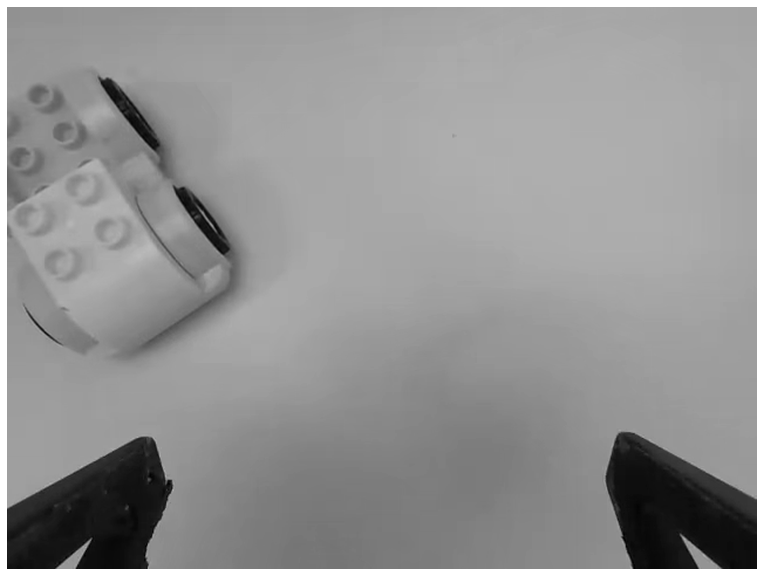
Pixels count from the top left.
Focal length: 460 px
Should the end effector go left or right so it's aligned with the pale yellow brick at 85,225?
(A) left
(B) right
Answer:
A
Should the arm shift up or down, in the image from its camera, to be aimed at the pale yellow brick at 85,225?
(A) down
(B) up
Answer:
B
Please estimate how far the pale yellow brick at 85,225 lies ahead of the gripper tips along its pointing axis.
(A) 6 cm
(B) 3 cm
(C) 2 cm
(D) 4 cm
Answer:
A
